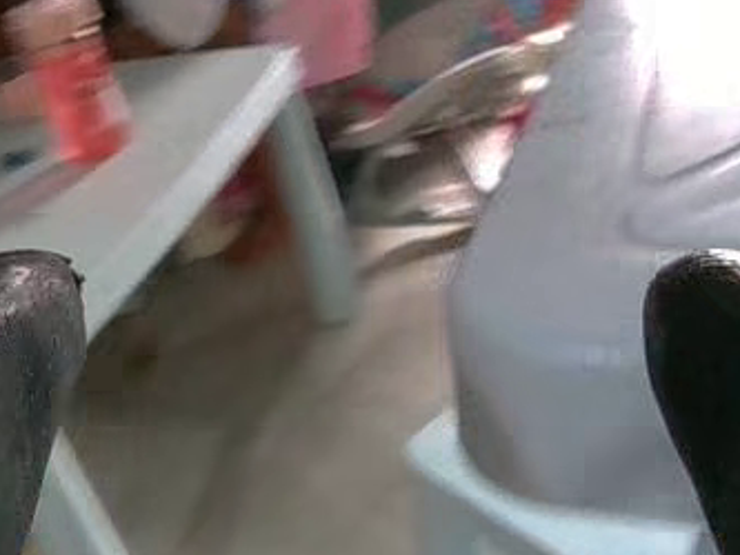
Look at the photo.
(1) Is distance camera to the spot at 1,385 smaller than 1 in? (yes/no)
Solution: no
(2) Order the spot at 661,156 and the spot at 78,54 by distance to the camera: which is closest? Tell me briefly.
Solution: Looks like the spot at 661,156.
(3) Estimate the true distance between the spot at 78,54 and the spot at 661,156. (in inches) Tell me briefly.
Solution: Approximately 33.9 in.
(4) Looking at this photo, what's the depth of the spot at 627,52? (in inches) Tell me briefly.
Solution: It's about 12.1 in away.
(5) Say which is more distant from the camera: the spot at 676,41 or the spot at 65,207. Tell me briefly.
Solution: The spot at 65,207.
(6) How far does the spot at 574,192 lie from the point of view of this shot? (in inches) Tell me briefly.
Solution: The camera is 9.3 in from the spot at 574,192.
